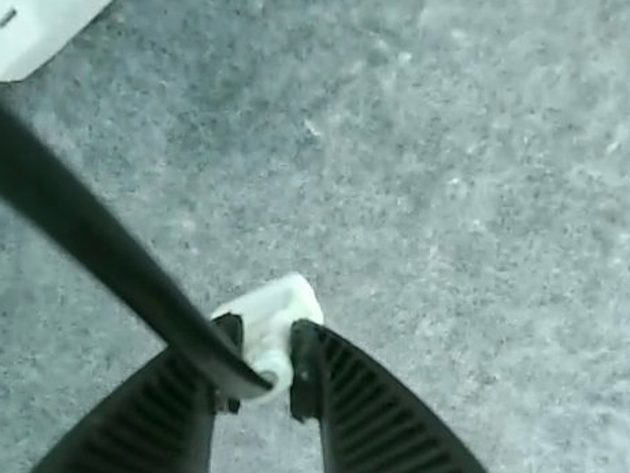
How far does the camera sit from the spot at <233, 453>?
[A] 20.4 centimeters [B] 12.9 centimeters [C] 5.2 centimeters [D] 8.2 centimeters
[A] 20.4 centimeters
distance camera the spot at <478, 15>
[A] 18.2 centimeters [B] 38.0 centimeters [C] 79.3 centimeters
[A] 18.2 centimeters
How far away from the viewer does the spot at <507, 394> sit?
[A] 31.9 centimeters [B] 12.8 centimeters [C] 20.2 centimeters
[C] 20.2 centimeters
Estimate, in the real 3D scene, the distance from the spot at <143, 350> to the spot at <351, 130>.
[A] 2.7 centimeters [B] 6.3 centimeters [C] 4.1 centimeters [D] 9.5 centimeters
[D] 9.5 centimeters
What is the distance between the camera and the spot at <143, 350>?
[A] 7.7 centimeters [B] 31.6 centimeters [C] 12.3 centimeters [D] 19.7 centimeters
[D] 19.7 centimeters
